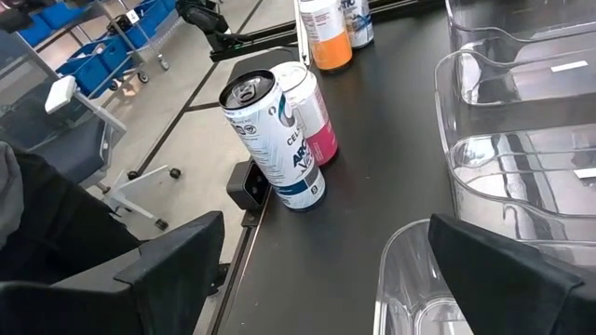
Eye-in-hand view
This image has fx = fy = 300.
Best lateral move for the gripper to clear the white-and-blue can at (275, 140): right.
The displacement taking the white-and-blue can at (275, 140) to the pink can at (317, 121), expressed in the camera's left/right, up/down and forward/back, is 4.2 cm to the right, 2.7 cm up and 6.2 cm forward.
